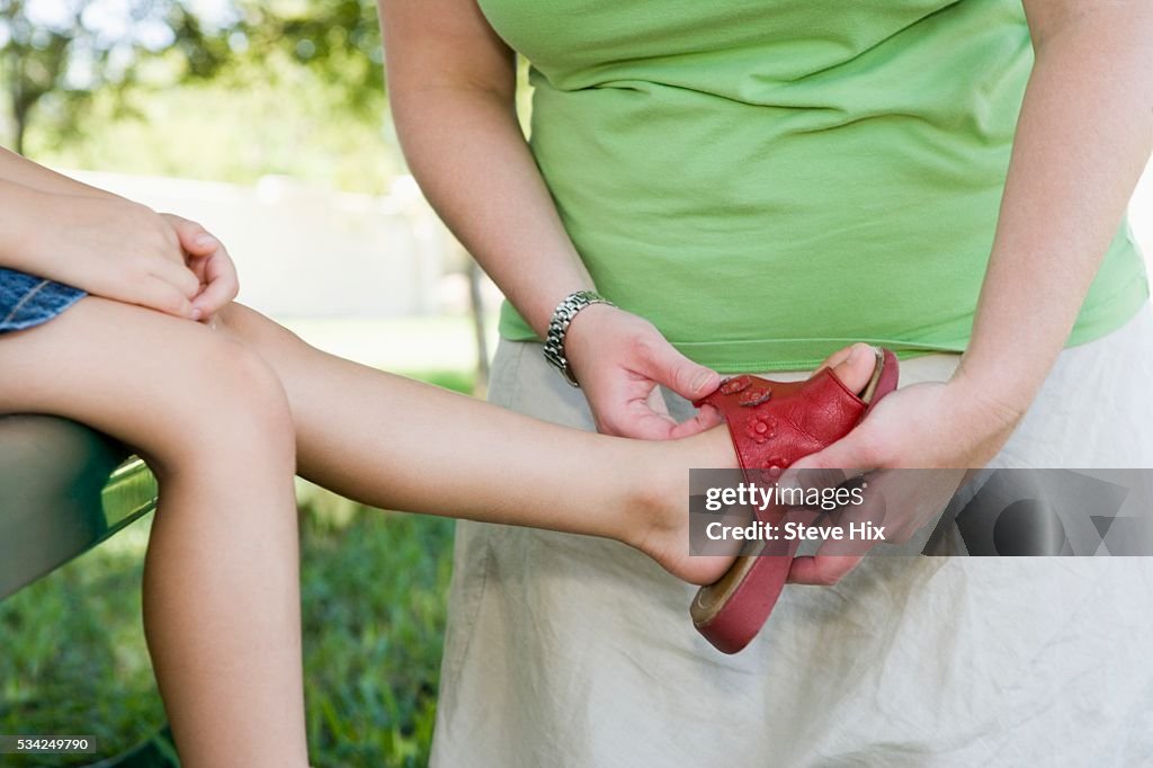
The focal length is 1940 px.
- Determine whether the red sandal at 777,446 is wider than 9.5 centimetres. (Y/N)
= N
